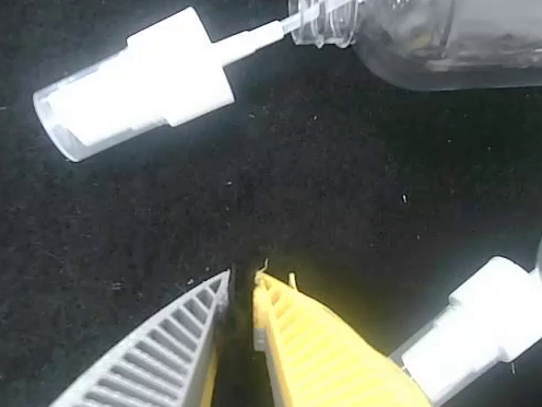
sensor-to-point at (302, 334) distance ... 0.109 m
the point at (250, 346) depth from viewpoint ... 0.130 m
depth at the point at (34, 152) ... 0.132 m
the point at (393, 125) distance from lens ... 0.141 m
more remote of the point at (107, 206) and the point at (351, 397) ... The point at (107, 206)
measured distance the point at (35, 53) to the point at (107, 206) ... 0.044 m
